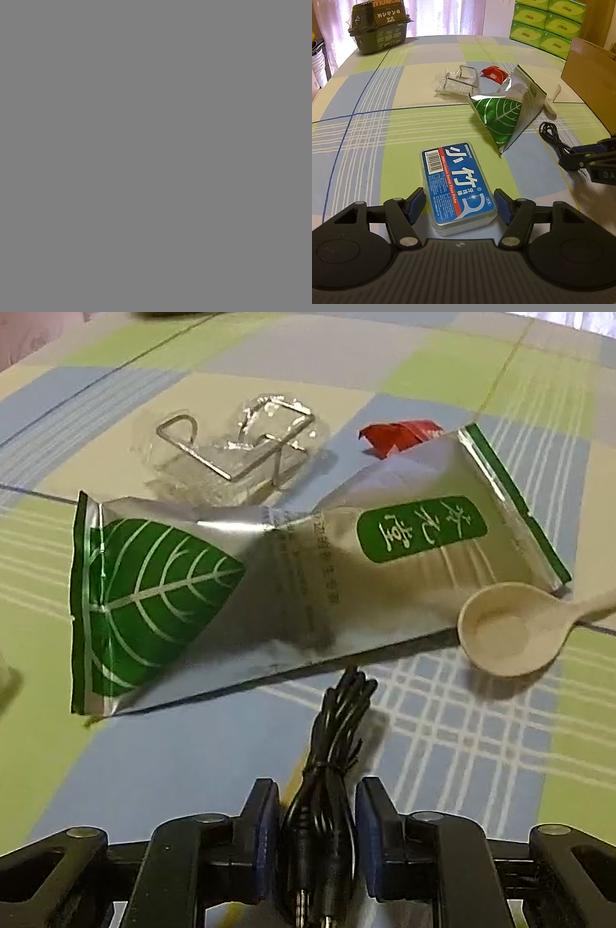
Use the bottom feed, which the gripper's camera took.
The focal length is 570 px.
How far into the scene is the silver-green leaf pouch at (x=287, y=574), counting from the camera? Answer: roughly 18.3 cm
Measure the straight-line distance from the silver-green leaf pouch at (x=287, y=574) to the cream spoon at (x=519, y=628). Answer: roughly 8.7 cm
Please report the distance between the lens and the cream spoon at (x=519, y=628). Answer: roughly 20.2 cm
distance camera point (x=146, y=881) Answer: roughly 7.2 cm
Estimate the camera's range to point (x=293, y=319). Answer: roughly 49.1 cm
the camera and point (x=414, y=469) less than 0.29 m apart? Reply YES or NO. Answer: YES
